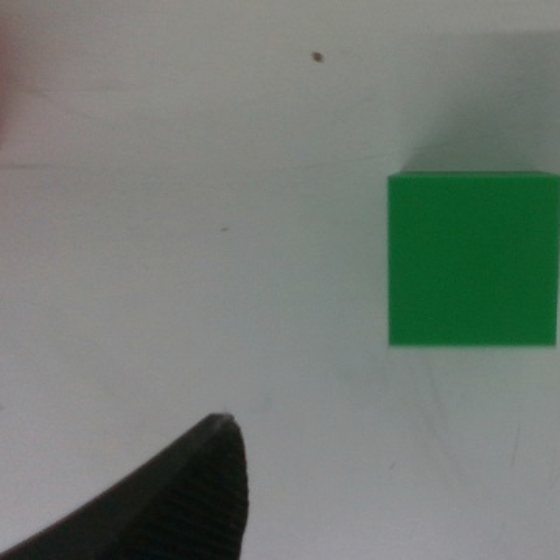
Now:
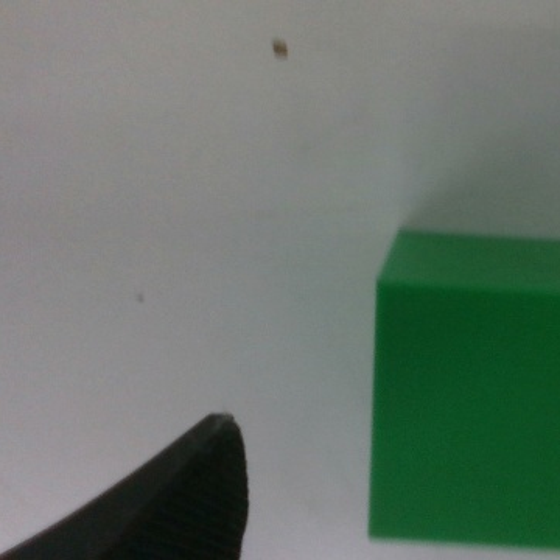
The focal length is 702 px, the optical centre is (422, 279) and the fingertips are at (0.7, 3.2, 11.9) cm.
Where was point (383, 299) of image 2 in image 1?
[393, 191]
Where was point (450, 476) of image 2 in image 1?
[440, 300]
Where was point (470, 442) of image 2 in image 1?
[451, 276]
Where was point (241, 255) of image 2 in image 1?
[294, 196]
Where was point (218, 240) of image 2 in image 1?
[278, 187]
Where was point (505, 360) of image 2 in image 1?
[470, 222]
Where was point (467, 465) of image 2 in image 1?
[450, 292]
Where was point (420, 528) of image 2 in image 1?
[424, 336]
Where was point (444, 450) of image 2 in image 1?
[435, 283]
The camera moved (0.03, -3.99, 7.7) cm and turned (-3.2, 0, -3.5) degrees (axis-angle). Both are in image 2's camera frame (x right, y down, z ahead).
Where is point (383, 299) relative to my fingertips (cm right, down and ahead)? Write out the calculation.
In image 1: (393, 191)
Lens distortion: small
Corrected for the turn = (393, 191) rotated by (3.2, 0, 3.5) degrees = (399, 149)
Parallax in y = 149 − 299 = -150 px
Pixels from centre = 149 − 279 = -130 px
Depth = (focal length × move down − pixels from centre × move ahead) ÷ parallax = (702 × (-3.99) − (-130) × 7.7) ÷ (-150) = (-2800.98 − (-1001)) ÷ (-150) = -1799.98 ÷ (-150) = 12.0 cm
Right of the camera = (x − centre x) × depth ÷ focal length = (383 − 422) × 12.0 ÷ 702 = -0.7 cm
Down from the camera = (y − centre y) × depth ÷ focal length = (299 − 279) × 12.0 ÷ 702 = 0.3 cm
From the fingertips = (right, down, depth) − fingertips = (-0.7, 0.3, 12.0) − (0.7, 3.2, 11.9) = (-1.4, -2.9, 0.1) cm
Is that point where the fingertips would close? no
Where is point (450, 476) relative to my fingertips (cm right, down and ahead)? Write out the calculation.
In image 1: (440, 300)
Lens distortion: small
Corrected for the turn = (440, 300) rotated by (3.2, 0, 3.5) degrees = (440, 262)
Parallax in y = 262 − 476 = -214 px
Pixels from centre = 262 − 279 = -17 px
Depth = (focal length × move down − pixels from centre × move ahead) ÷ parallax = (702 × (-3.99) − (-17) × 7.7) ÷ (-214) = (-2800.98 − (-130.9)) ÷ (-214) = -2670.08 ÷ (-214) = 12.5 cm
Right of the camera = (x − centre x) × depth ÷ focal length = (450 − 422) × 12.5 ÷ 702 = 0.5 cm
Down from the camera = (y − centre y) × depth ÷ focal length = (476 − 279) × 12.5 ÷ 702 = 3.5 cm
From the fingertips = (right, down, depth) − fingertips = (0.5, 3.5, 12.5) − (0.7, 3.2, 11.9) = (-0.2, 0.3, 0.6) cm
Is that point where the fingertips would close? yes
